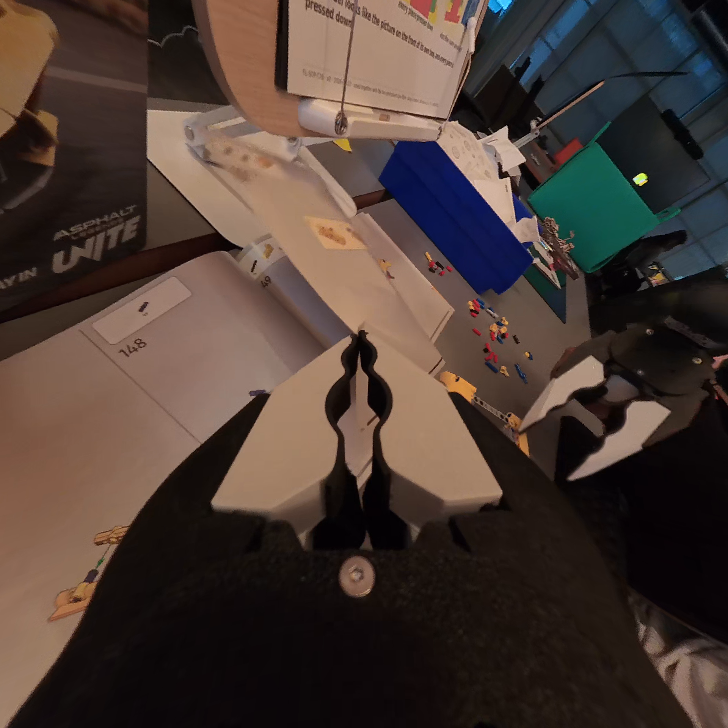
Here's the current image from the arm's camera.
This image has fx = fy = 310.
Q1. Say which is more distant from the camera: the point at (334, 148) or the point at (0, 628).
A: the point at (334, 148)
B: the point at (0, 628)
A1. A

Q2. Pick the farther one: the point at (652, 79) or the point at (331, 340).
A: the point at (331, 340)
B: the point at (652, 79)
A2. B

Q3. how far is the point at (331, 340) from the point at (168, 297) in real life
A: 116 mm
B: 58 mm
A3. A

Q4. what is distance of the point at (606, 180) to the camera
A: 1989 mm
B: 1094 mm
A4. B

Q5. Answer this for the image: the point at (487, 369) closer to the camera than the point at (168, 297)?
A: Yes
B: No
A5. B

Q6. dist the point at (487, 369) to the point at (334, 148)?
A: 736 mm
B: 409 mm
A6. B

